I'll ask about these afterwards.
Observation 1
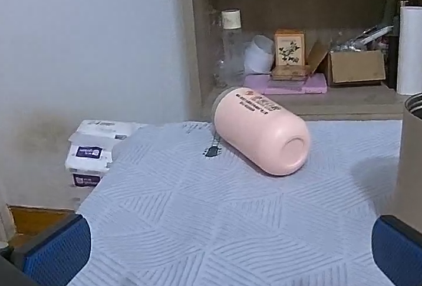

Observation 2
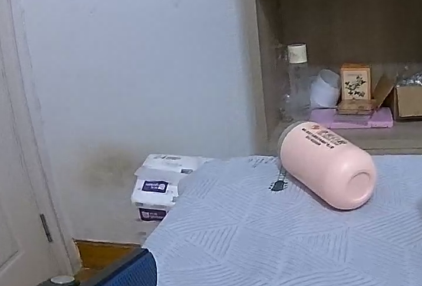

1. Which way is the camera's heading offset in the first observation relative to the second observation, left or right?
right
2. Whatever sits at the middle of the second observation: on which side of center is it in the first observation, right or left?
left
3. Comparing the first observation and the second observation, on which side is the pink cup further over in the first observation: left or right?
left
